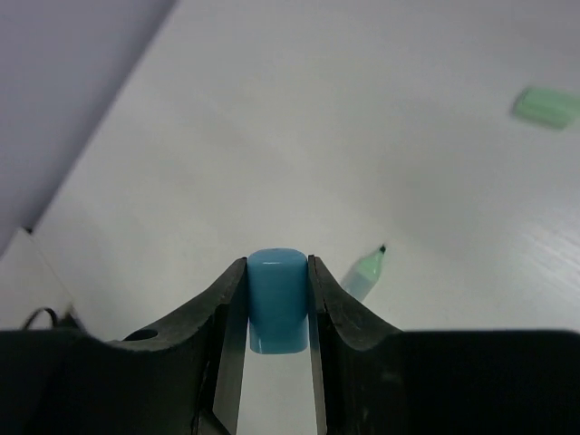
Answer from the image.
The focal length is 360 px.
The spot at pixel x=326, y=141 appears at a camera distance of 0.35m.
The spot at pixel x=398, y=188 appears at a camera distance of 0.32m.
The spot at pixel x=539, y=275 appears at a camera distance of 0.26m.
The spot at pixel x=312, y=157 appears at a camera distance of 0.36m.
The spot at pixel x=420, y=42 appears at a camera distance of 0.33m.
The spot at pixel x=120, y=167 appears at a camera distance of 0.48m.
